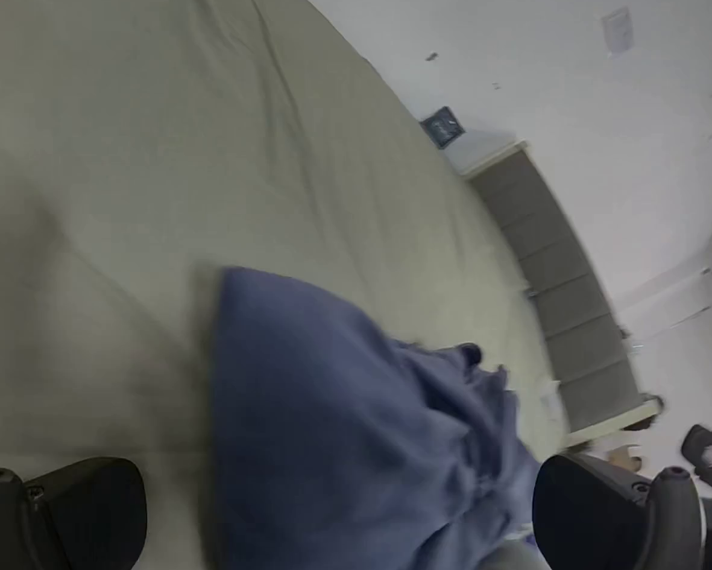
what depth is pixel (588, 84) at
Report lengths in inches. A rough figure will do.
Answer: 43 inches
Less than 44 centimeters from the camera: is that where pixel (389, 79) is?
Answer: no
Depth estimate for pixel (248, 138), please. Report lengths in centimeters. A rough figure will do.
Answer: 20 centimeters
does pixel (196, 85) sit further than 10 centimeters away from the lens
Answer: yes
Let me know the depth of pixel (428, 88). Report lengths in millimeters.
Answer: 1100 millimeters
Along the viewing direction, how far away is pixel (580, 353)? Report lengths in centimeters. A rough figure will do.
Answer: 100 centimeters
